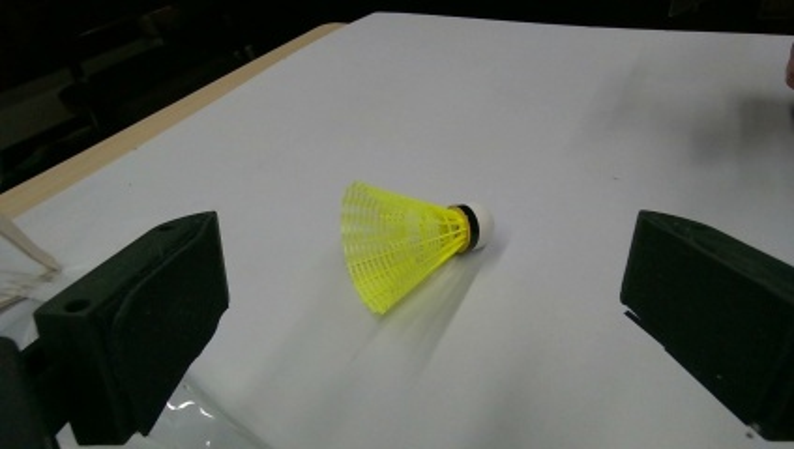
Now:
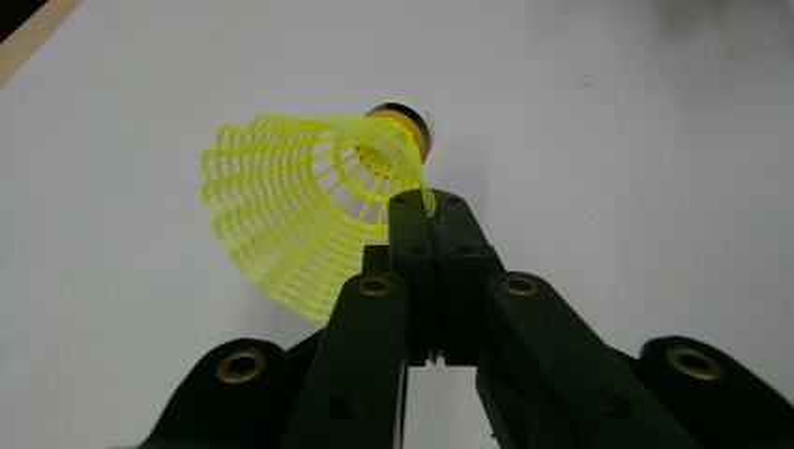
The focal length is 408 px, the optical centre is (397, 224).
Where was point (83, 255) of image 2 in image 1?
[230, 203]
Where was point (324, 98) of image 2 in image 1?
[416, 148]
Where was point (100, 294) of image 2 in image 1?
[231, 226]
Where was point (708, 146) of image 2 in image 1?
hidden
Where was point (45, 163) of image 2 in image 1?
[226, 148]
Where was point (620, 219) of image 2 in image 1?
[604, 271]
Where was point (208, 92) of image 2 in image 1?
[340, 129]
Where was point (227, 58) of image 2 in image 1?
[359, 112]
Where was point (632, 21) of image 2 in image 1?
[671, 145]
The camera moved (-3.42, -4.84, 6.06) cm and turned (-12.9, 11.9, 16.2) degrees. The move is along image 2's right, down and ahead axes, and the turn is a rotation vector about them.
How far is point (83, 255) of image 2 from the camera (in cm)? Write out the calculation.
In image 1: (230, 203)
Lens distortion: small
With the camera's turn undone = (230, 203) rotated by (12.9, -11.9, -16.2) degrees = (102, 170)
Disparity in y = 170 - 255 = -85 px
Pixels from centre = 170 - 224 = -54 px
Depth = (focal length · move down - pixels from centre · move ahead) / disparity = (408 · (-4.84) - (-54) · 6.06) / (-85) = (-1974.72 - (-327.24)) / (-85) = -1647.48 / (-85) = 19.4 cm
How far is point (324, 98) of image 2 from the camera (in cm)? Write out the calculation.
In image 1: (416, 148)
Lens distortion: small
With the camera's turn undone = (416, 148) rotated by (12.9, -11.9, -16.2) degrees = (292, 56)
Disparity in y = 56 - 98 = -42 px
Pixels from centre = 56 - 224 = -168 px
Depth = (focal length · move down - pixels from centre · move ahead) / disparity = (408 · (-4.84) - (-168) · 6.06) / (-42) = (-1974.72 - (-1018.08)) / (-42) = -956.64 / (-42) = 22.8 cm
